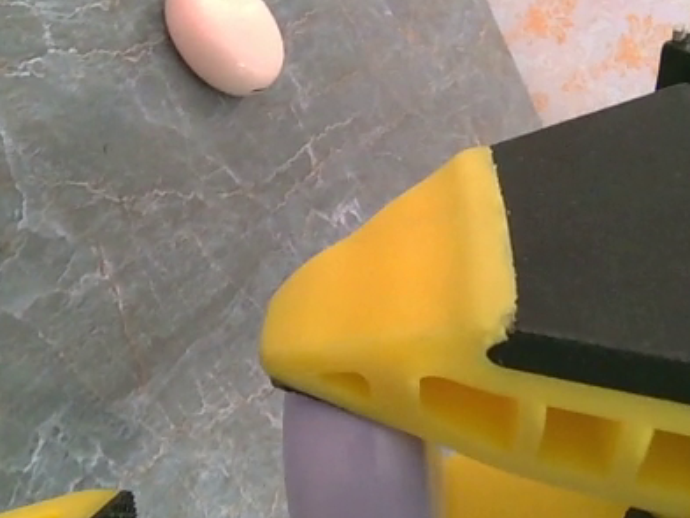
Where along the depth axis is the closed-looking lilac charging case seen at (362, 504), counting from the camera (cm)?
Roughly 8.8 cm

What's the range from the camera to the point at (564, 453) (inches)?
Roughly 3.0 in

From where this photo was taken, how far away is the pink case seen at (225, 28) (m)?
Roughly 0.251 m

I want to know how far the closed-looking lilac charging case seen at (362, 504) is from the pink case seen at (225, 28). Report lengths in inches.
Roughly 8.0 in

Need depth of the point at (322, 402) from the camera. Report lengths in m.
Roughly 0.091 m

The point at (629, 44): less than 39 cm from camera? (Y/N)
N

